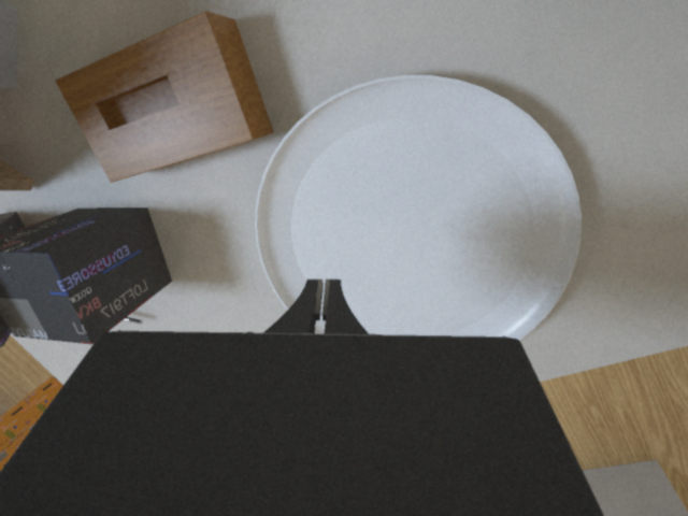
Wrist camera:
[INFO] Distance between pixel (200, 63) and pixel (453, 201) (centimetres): 14.4
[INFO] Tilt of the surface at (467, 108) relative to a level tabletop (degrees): 24
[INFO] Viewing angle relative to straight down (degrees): 30
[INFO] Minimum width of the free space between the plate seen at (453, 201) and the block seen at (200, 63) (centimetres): 0.9
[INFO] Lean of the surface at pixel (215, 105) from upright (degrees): 90
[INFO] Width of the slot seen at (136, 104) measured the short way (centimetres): 1.4
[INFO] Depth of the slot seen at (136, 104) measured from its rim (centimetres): 0.8
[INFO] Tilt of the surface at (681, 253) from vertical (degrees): 90
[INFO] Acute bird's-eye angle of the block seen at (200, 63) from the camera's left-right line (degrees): 16
